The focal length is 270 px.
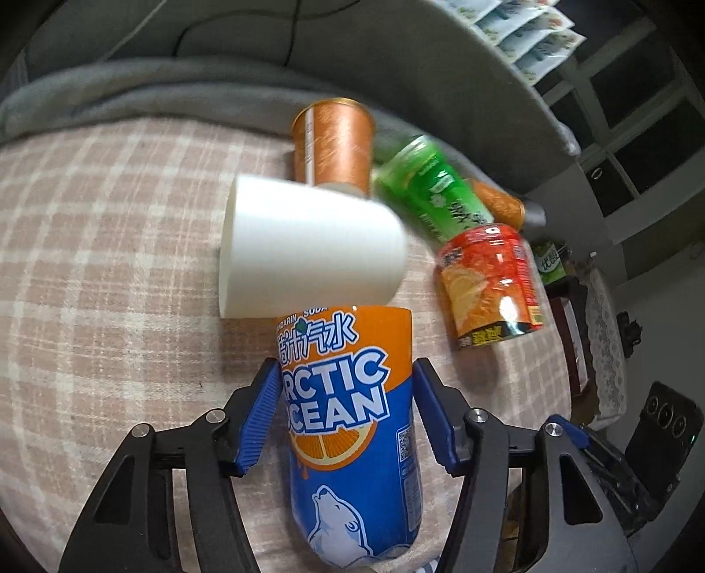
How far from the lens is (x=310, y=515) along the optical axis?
0.268ft

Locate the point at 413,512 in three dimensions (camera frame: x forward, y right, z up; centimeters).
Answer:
(8.3, 2.7, -9.1)

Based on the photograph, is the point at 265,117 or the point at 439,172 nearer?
the point at 265,117

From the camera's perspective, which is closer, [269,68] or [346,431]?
[346,431]

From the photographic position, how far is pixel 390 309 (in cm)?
9.7

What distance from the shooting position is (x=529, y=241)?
625mm

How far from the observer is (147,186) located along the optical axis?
14.5cm

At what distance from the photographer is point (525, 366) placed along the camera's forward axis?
28.0 centimetres

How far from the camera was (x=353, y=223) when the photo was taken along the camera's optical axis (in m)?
0.127

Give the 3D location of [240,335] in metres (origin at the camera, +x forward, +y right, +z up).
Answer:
(0.149, -0.062, -0.025)

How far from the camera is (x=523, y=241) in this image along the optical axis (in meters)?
0.419

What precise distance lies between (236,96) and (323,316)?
0.711 ft

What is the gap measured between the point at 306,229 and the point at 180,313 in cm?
9.0

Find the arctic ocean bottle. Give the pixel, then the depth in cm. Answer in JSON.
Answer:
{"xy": [353, 436], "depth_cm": 8.5}

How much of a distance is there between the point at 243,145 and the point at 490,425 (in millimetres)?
254

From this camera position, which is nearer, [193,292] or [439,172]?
[193,292]

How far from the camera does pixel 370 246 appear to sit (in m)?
0.131

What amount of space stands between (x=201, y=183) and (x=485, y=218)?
0.254m
